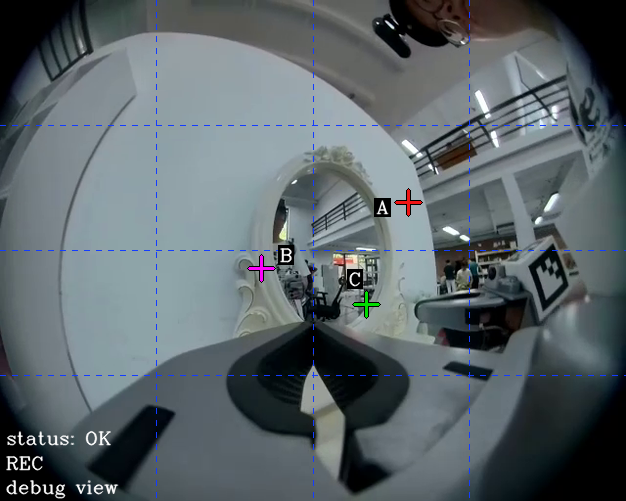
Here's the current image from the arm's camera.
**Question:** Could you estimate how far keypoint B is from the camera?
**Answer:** 338mm

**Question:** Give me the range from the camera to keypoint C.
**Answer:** 524mm

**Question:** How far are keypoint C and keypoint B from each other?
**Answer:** 412mm

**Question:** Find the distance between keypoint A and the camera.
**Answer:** 775mm

